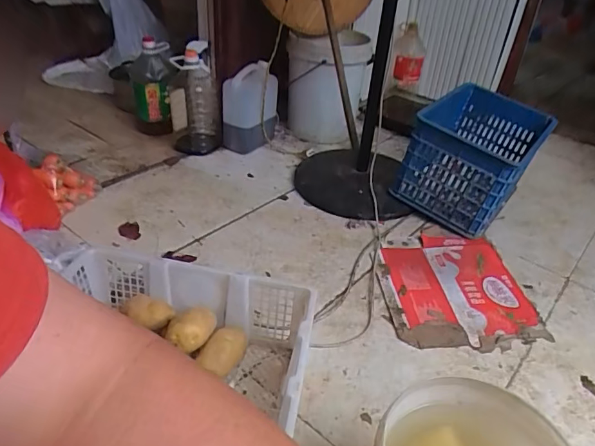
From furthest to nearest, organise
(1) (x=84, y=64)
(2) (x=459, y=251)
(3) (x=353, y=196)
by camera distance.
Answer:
(1) (x=84, y=64) > (3) (x=353, y=196) > (2) (x=459, y=251)

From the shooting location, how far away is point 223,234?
48.61 inches

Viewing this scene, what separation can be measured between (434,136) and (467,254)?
323 millimetres

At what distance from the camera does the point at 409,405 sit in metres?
0.635

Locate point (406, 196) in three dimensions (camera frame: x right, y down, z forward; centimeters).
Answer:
(31.7, -7.8, 136.5)

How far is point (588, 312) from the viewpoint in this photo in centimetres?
109.1

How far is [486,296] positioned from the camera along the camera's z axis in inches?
44.22

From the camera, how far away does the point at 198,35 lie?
4.618 ft

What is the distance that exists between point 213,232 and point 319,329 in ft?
1.343

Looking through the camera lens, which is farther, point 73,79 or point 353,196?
point 73,79

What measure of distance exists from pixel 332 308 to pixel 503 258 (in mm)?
499

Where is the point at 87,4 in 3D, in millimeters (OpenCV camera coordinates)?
(-856, -893, 1907)

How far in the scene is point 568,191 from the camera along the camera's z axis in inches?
60.78

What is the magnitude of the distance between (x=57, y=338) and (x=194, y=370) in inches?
2.84

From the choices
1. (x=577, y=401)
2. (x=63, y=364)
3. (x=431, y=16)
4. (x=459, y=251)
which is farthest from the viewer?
(x=431, y=16)

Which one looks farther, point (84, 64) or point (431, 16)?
point (431, 16)

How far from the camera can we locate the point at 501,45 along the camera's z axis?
6.936 feet

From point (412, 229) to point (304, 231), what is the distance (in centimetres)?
31.2

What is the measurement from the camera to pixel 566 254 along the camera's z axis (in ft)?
4.123

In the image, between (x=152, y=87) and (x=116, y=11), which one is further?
(x=116, y=11)

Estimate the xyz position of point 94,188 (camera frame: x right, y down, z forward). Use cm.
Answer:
(-55.9, -9.5, 128.8)

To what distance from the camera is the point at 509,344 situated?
0.995 meters

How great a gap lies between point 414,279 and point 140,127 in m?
1.082
